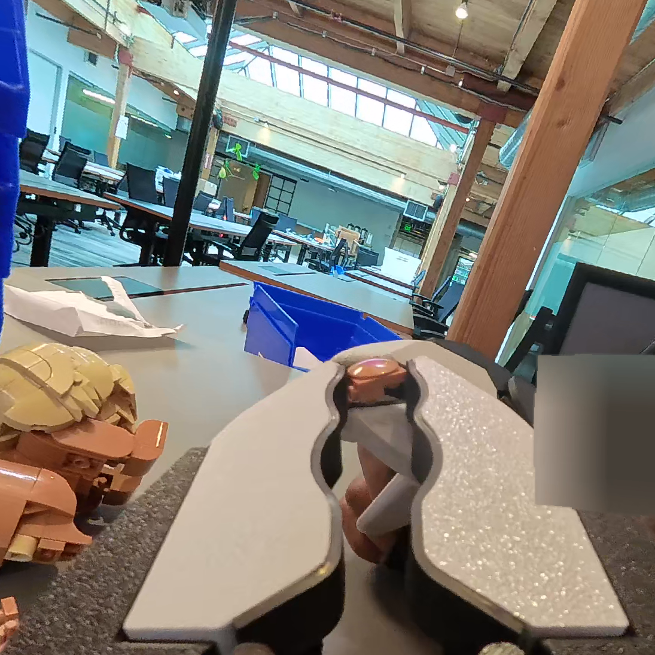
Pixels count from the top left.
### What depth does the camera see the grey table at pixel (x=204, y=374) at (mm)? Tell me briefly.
Estimated at 485 mm.

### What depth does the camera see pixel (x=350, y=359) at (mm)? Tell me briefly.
Estimated at 157 mm.

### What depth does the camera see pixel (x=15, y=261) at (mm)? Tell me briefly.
Estimated at 3387 mm.

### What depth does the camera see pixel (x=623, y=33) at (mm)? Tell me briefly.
Estimated at 1484 mm.

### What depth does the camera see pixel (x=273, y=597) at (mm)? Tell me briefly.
Estimated at 63 mm.

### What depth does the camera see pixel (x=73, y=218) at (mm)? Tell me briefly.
Estimated at 2888 mm.

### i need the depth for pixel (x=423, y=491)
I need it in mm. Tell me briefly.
Around 80 mm.

